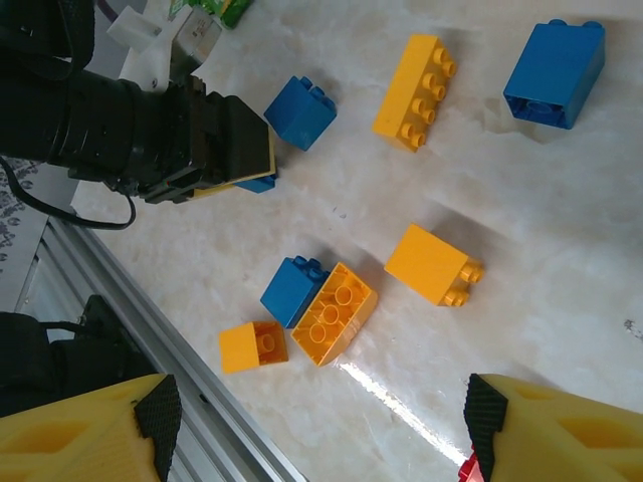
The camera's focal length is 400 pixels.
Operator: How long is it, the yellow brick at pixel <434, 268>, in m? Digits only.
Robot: 0.046
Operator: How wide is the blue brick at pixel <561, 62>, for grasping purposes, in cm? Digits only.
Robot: 3.9
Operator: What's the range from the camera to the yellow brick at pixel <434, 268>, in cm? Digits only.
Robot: 21.3
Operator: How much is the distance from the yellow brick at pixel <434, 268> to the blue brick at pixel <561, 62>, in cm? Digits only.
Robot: 11.8
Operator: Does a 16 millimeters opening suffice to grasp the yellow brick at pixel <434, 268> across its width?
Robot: no
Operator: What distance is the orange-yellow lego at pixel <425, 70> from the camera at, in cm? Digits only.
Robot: 23.4
